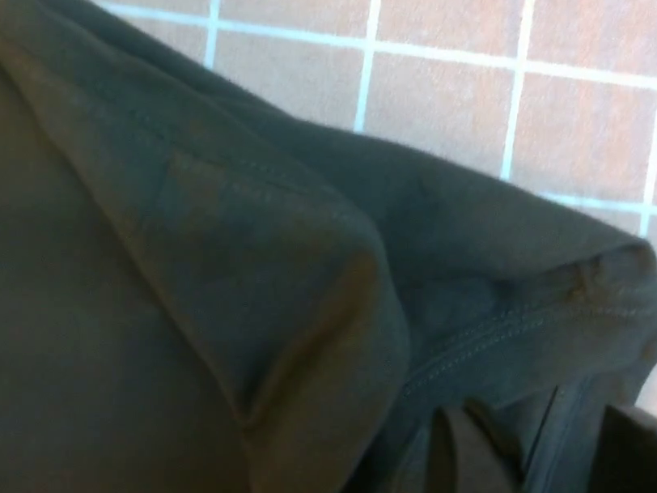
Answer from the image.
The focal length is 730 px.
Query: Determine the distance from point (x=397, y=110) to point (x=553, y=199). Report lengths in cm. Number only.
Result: 6.2
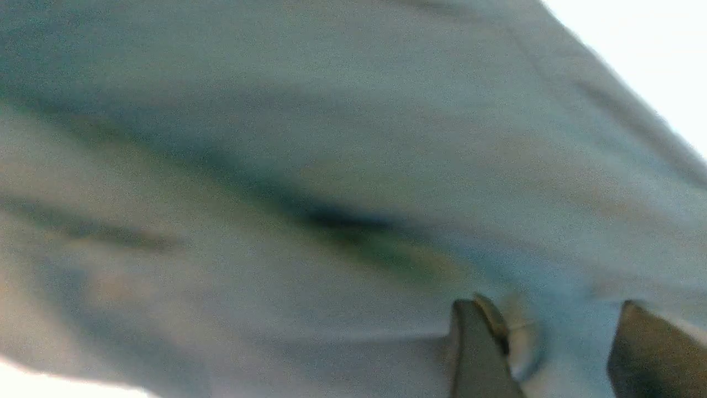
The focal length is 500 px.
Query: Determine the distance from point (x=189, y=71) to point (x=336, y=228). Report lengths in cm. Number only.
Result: 9.1
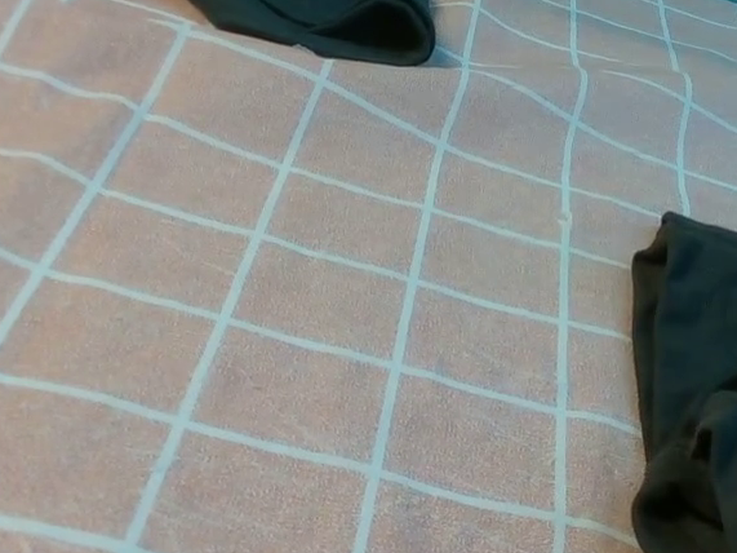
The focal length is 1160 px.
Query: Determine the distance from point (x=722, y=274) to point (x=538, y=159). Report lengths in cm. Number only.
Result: 8.8
